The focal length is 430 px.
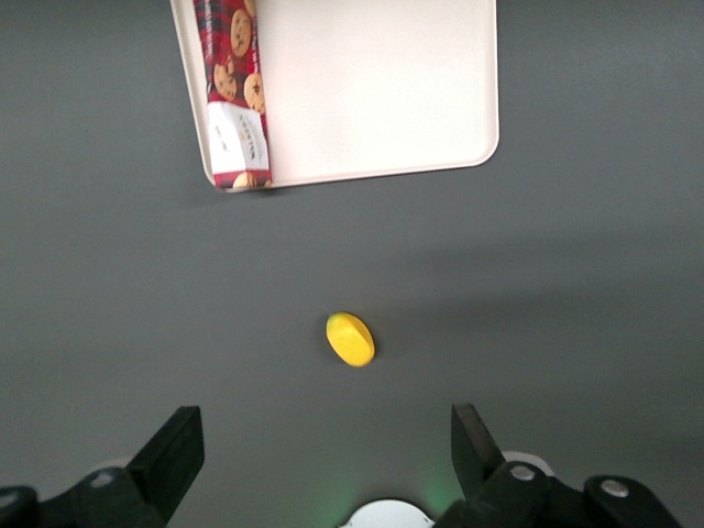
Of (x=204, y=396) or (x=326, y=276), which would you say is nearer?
(x=326, y=276)

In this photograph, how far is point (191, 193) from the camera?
0.57 metres

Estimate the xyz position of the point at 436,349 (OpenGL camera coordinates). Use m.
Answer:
(0.117, -0.115, -0.616)

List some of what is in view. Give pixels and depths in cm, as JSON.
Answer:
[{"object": "tray", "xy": [384, 89], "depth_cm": 52.3}, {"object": "box", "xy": [235, 94], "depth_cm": 48.3}]

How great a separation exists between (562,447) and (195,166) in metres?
0.68

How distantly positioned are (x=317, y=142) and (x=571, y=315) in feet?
1.38

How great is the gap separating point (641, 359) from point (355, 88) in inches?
21.48

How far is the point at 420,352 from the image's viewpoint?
619mm

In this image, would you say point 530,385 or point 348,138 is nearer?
point 348,138

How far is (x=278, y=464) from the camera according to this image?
685 millimetres

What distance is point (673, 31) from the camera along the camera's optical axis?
0.49 meters

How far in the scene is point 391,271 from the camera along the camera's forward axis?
587 mm

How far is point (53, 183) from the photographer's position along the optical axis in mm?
573

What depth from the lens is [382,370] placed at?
2.065ft

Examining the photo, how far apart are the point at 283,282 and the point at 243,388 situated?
0.18 metres

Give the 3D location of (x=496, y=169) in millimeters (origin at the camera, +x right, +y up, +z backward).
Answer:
(180, 128, -544)

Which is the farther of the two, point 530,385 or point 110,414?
point 110,414

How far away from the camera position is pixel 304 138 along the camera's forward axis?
54.3 centimetres
